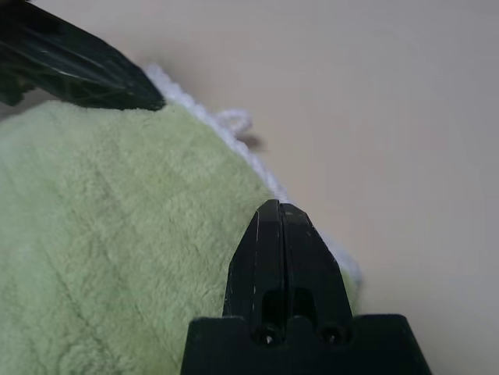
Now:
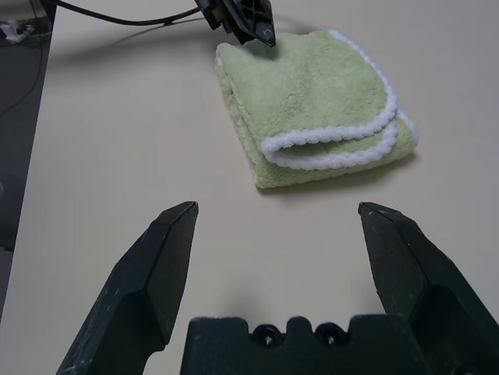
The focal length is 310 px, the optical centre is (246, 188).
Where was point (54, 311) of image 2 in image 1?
out of view
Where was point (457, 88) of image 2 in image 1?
[383, 119]
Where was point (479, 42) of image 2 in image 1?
[374, 38]
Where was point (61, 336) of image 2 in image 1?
out of view
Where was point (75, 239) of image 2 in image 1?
out of view
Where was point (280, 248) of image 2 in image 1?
out of view
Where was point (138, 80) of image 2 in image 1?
out of view
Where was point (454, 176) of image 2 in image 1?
[455, 306]
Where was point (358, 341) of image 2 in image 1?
on the gripper
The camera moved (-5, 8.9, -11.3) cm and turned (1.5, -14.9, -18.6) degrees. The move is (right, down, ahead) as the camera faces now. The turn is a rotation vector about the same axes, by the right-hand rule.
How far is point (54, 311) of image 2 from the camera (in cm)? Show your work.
Match in image 1: out of view, so can't triangulate
Depth ≈ 15.4 cm
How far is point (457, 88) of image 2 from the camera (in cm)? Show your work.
Match in image 1: (383, 119)
Lens distortion: small
Corrected for the turn = (383, 119) rotated by (-1.5, 14.9, 18.6) degrees = (510, 186)
Parallax in y = 186 - 88 = 98 px
Pixels from centre = 186 - 188 = -2 px
Depth = (focal length · move down - pixels from centre · move ahead) / parallax = (310 · 8.9 - (-2) · (-11.3)) / 98 = (2759 - 22.6) / 98 = 2736.4 / 98 = 27.9 cm
